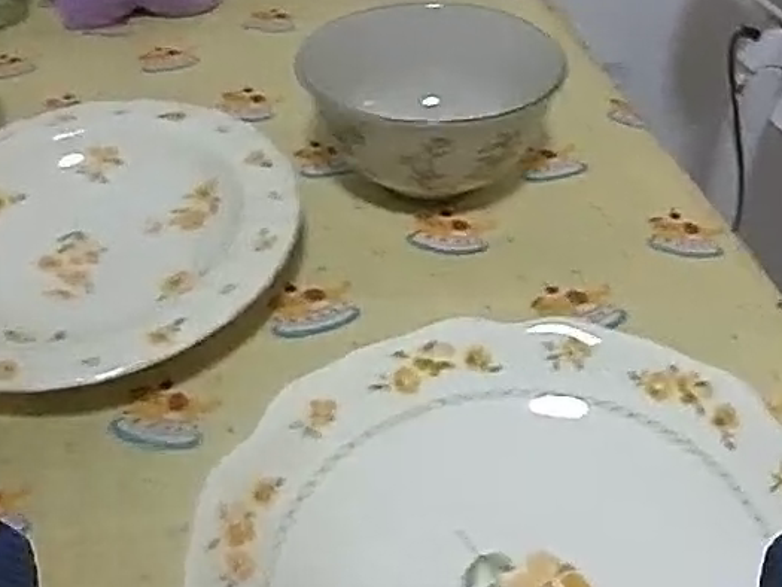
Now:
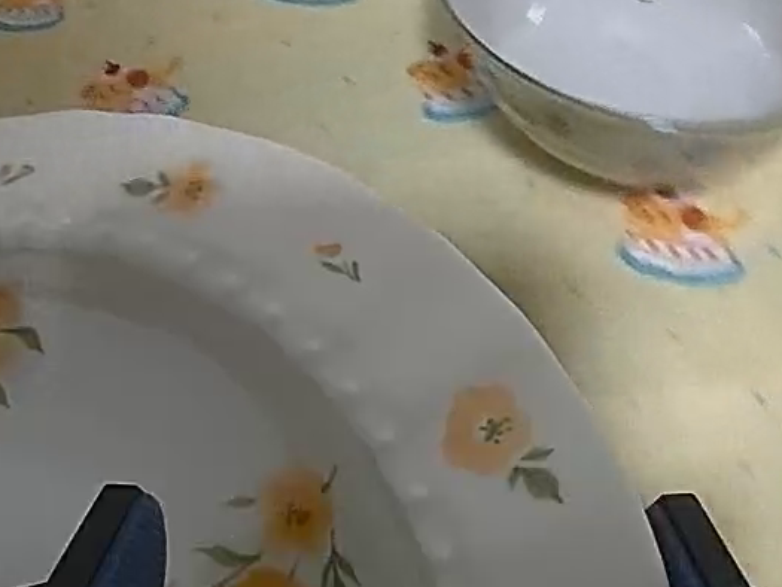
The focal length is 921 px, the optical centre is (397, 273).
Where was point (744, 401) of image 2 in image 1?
[477, 308]
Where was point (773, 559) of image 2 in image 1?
[488, 384]
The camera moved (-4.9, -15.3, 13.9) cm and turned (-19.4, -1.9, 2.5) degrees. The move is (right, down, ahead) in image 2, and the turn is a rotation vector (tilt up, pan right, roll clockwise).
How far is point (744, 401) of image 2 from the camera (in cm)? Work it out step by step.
Match in image 1: (477, 308)
Lens distortion: too large to triangulate
Depth ≈ 23.7 cm
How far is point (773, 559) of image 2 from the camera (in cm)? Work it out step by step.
Match in image 1: (488, 384)
Lens distortion: too large to triangulate
Depth ≈ 21.5 cm
